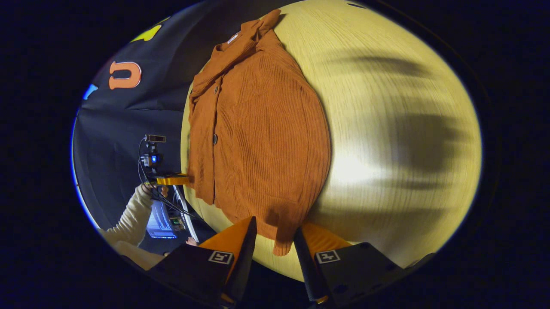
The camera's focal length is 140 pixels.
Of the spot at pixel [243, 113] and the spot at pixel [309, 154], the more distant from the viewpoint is the spot at pixel [243, 113].
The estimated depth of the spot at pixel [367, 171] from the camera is 9.2 cm.
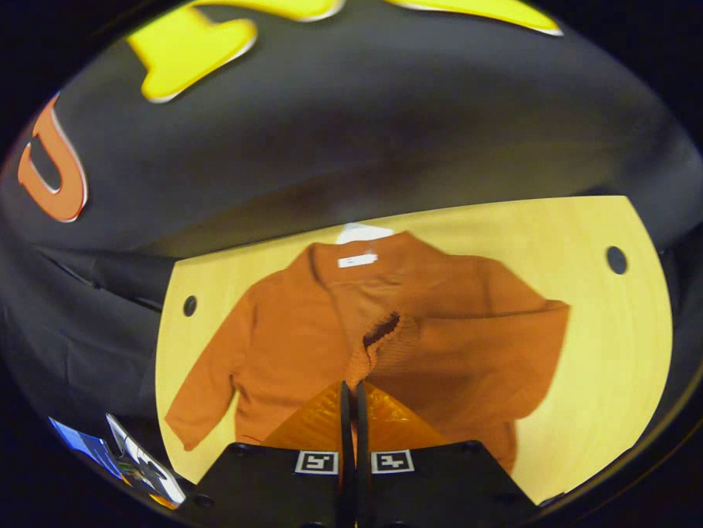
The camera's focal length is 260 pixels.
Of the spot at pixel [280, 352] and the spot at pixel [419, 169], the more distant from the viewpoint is the spot at pixel [280, 352].
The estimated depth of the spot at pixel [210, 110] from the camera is 15.3 cm.
